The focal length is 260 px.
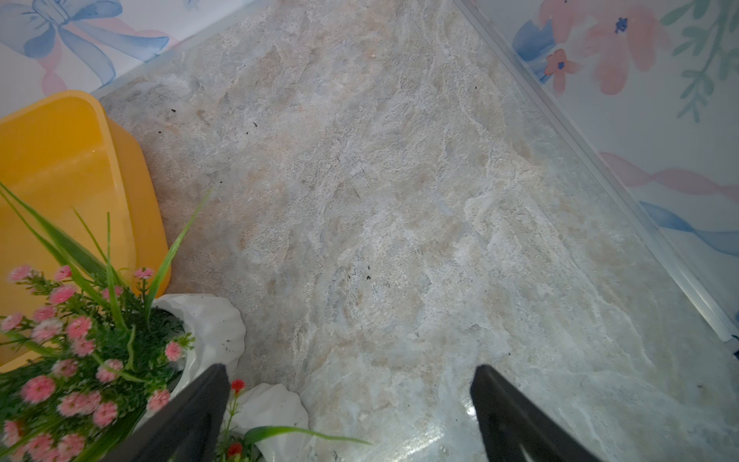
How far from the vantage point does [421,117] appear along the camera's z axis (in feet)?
1.10

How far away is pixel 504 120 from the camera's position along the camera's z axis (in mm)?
331

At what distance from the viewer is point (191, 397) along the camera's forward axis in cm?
6.9

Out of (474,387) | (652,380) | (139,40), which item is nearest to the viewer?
(474,387)

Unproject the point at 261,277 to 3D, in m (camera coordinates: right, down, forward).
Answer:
(-0.108, 0.051, 0.304)

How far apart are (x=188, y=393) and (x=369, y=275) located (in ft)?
0.77

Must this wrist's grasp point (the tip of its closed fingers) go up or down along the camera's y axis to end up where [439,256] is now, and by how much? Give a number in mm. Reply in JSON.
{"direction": "up", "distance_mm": 24}

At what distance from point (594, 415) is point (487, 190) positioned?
0.23 metres

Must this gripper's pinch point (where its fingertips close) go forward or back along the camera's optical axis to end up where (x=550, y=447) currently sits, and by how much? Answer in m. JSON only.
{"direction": "back", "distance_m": 0.034}

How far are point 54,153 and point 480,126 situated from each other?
55.9 cm

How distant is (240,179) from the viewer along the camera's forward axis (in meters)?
0.33

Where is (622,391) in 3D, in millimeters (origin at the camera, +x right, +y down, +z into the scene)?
(268, 149, 258)

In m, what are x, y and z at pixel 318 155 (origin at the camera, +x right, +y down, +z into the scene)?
(-0.046, -0.091, 0.333)

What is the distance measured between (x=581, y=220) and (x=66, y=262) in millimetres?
486

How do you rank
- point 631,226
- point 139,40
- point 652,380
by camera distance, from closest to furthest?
1. point 652,380
2. point 631,226
3. point 139,40

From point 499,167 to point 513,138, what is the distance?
4.3 centimetres

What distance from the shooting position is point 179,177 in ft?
1.13

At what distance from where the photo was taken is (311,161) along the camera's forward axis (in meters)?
0.33

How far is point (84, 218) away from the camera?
1.116 ft

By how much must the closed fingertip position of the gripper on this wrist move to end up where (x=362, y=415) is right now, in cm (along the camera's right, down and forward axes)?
(0.9, 12.6, 17.2)

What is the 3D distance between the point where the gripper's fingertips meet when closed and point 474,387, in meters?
0.04

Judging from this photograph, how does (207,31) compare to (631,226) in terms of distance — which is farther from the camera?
(207,31)

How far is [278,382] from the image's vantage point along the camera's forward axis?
279 mm

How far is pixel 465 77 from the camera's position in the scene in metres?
0.35

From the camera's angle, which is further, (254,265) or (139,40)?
(139,40)

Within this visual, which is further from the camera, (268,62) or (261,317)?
(268,62)

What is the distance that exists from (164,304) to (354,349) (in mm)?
183
